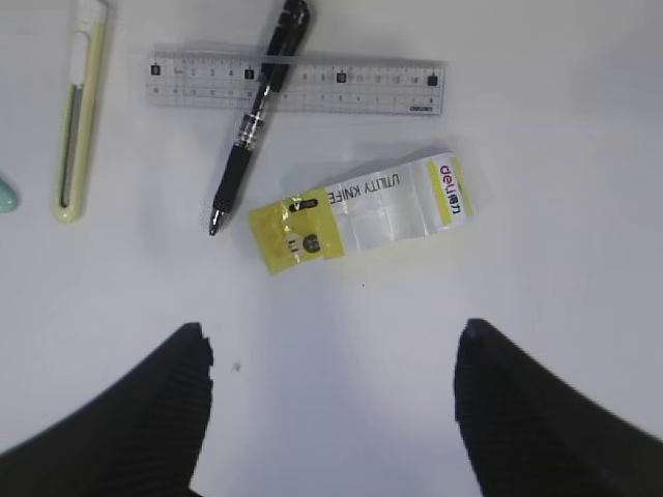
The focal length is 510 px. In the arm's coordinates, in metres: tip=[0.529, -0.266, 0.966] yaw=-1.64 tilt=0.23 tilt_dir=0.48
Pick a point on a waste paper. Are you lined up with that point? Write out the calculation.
Waste paper: at (357, 211)
Going straight down, the gripper lands at: (357, 212)
Offset right in the picture ≈ 0.000 m
Offset up in the picture ≈ 0.000 m
Picture right, in the arm's axes = (cos(yaw), sin(yaw)) = (cos(-1.64), sin(-1.64)) = (-0.069, -0.998)
Picture up, in the arm's axes = (-sin(yaw), cos(yaw)) = (0.998, -0.069)
Move = offset right * picture right + offset up * picture up = 0.000 * (-0.069, -0.998) + 0.000 * (0.998, -0.069) = (0.000, 0.000) m
Target = tip + move = (0.529, -0.266) + (0.000, 0.000) = (0.529, -0.266) m
Length of the move = sqrt(0.000^2 + 0.000^2) = 0.000 m
Lined up (within 0.02 m)? 0.000 < 0.02, so yes
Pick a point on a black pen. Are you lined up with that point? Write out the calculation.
Black pen: at (258, 115)
Going straight down, the gripper lands at: (357, 212)
Offset right in the picture ≈ -0.057 m
Offset up in the picture ≈ 0.049 m
Picture right, in the arm's axes = (cos(yaw), sin(yaw)) = (cos(-1.64), sin(-1.64)) = (-0.069, -0.998)
Picture up, in the arm's axes = (-sin(yaw), cos(yaw)) = (0.998, -0.069)
Move = offset right * picture right + offset up * picture up = -0.057 * (-0.069, -0.998) + 0.049 * (0.998, -0.069) = (0.053, 0.054) m
Target = tip + move = (0.529, -0.266) + (0.053, 0.054) = (0.582, -0.212) m
Length of the move = sqrt(0.053^2 + 0.054^2) = 0.076 m
Lined up (within 0.02 m)? 0.076 >= 0.02, so no
